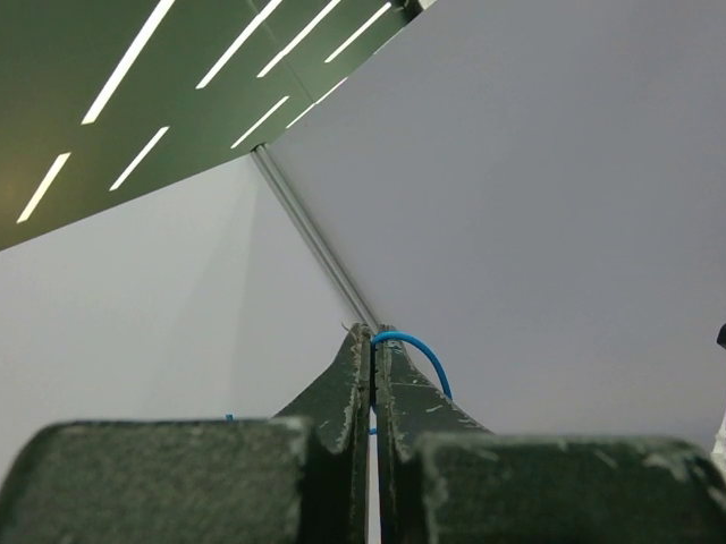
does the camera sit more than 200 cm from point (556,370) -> No
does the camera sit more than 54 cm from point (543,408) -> Yes
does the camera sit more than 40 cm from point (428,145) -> Yes
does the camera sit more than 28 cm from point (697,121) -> Yes
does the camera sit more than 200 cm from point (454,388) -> No
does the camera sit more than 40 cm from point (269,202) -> Yes
